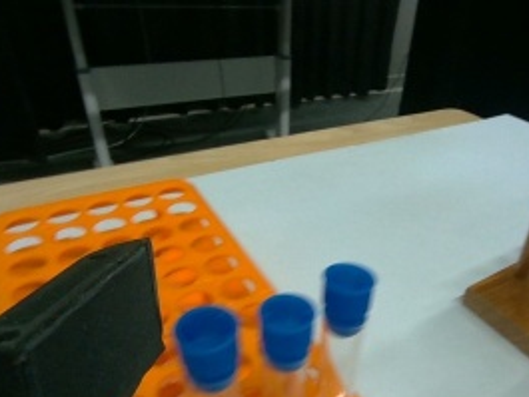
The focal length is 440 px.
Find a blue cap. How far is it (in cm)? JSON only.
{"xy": [204, 330], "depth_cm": 11.1}
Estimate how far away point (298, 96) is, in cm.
242.5
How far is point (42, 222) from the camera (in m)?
0.26
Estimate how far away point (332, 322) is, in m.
0.14
